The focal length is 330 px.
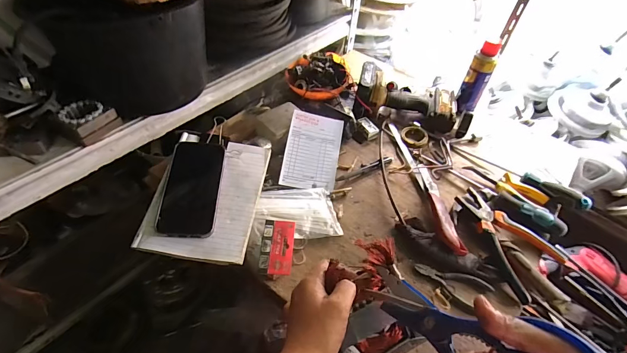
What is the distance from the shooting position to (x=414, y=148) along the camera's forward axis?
2.234ft

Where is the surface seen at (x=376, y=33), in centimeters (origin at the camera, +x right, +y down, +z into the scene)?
(18.6, -42.4, 99.4)

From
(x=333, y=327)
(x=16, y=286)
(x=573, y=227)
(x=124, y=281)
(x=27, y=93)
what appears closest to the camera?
(x=333, y=327)

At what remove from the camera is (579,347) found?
0.710ft

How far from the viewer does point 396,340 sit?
0.375 metres

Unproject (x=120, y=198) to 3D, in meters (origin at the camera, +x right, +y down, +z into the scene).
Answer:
(-0.380, 0.043, 0.658)

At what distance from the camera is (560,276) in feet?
2.401

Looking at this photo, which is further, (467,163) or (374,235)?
(467,163)

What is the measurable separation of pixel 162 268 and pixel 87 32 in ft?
1.575

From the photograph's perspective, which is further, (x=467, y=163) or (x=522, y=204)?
(x=467, y=163)

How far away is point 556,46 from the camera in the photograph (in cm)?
85.4

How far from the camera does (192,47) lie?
53.1 centimetres

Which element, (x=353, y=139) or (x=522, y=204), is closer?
(x=522, y=204)

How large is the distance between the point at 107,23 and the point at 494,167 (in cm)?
69.2

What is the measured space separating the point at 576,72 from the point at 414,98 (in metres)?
0.446

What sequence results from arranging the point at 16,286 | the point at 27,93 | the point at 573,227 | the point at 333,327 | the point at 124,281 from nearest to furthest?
the point at 333,327 < the point at 27,93 < the point at 16,286 < the point at 124,281 < the point at 573,227

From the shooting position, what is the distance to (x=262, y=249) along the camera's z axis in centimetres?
48.0

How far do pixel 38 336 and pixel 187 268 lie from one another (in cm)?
29.0

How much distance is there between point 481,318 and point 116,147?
0.567m

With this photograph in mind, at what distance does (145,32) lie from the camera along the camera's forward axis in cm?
45.3

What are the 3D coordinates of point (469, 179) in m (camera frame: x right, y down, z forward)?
(0.298, 0.005, 0.639)

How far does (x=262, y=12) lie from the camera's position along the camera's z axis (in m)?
0.678

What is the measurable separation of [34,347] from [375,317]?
0.701 metres
